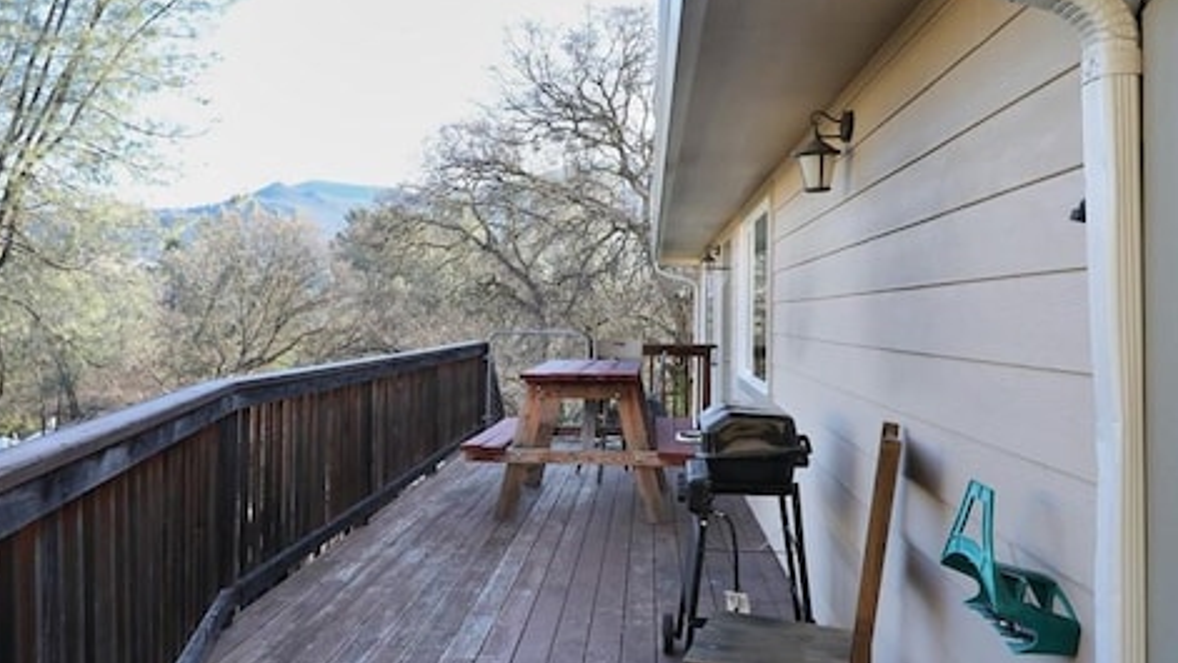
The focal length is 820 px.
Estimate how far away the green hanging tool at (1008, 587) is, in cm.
136.4
